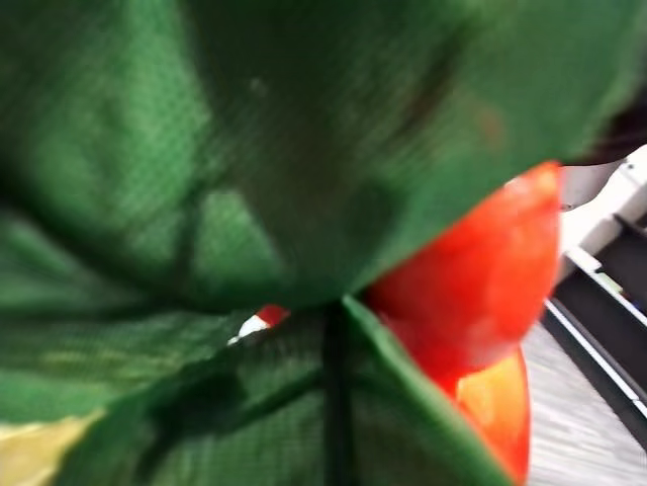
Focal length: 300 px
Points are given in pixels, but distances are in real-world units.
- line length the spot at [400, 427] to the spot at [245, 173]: 6.4cm
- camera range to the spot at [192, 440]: 7.1cm
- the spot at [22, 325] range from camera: 7.1cm
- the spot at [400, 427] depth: 6.6cm
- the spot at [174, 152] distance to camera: 6.0cm
